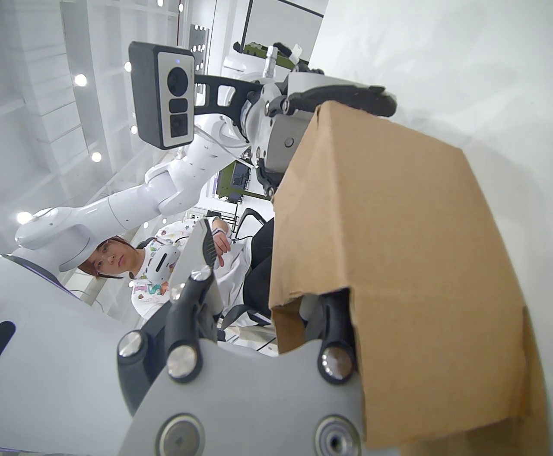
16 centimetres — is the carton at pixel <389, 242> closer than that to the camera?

yes

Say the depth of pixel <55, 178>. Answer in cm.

396

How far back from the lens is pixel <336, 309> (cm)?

7

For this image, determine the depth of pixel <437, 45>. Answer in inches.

5

